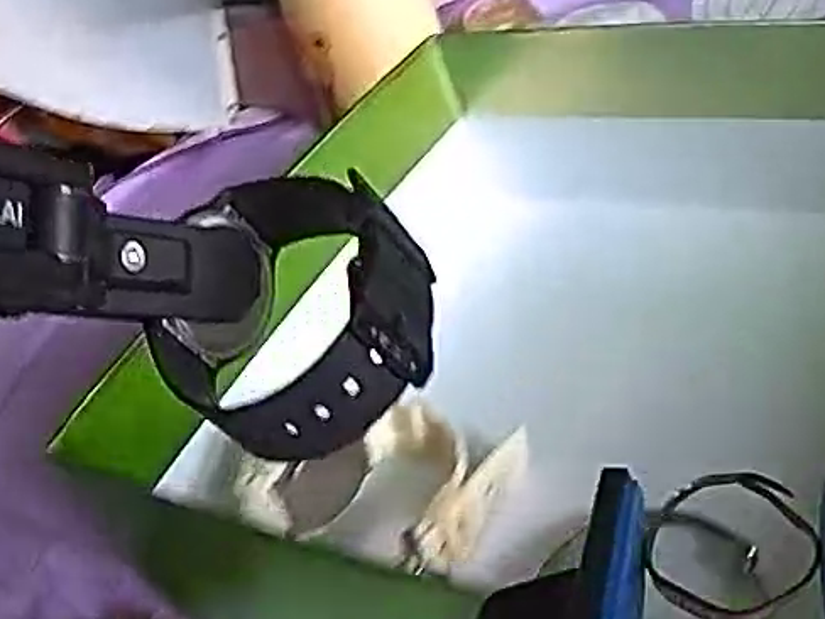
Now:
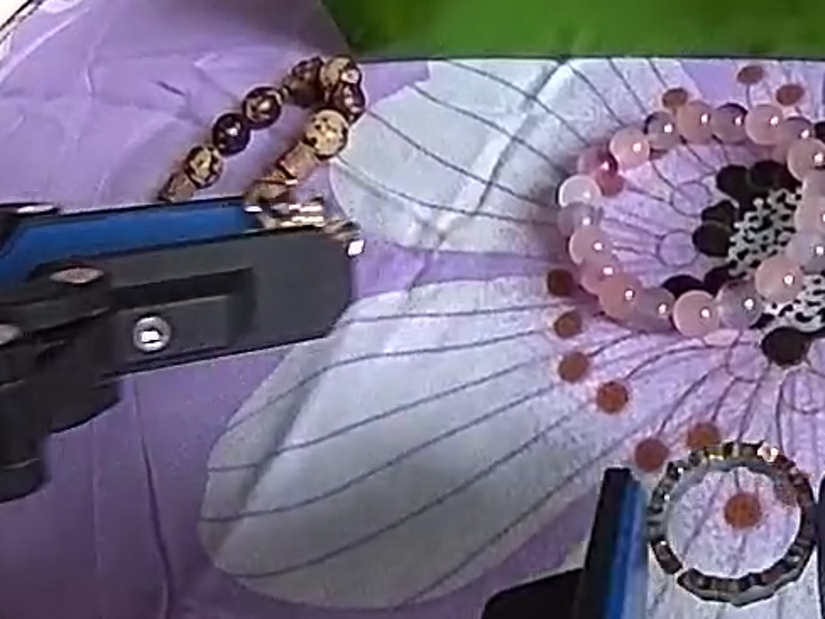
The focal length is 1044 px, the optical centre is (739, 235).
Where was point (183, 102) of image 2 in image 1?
[33, 598]
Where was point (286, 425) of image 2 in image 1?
out of view
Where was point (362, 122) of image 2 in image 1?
out of view
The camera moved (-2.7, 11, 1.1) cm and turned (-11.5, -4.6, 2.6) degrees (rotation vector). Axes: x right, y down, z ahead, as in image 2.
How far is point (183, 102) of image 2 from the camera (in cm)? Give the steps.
Match in image 1: (33, 598)
Lens distortion: too large to triangulate
Depth ≈ 28.6 cm
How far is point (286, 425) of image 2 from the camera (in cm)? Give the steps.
Match in image 1: out of view, so can't triangulate
Depth ≈ 18.9 cm
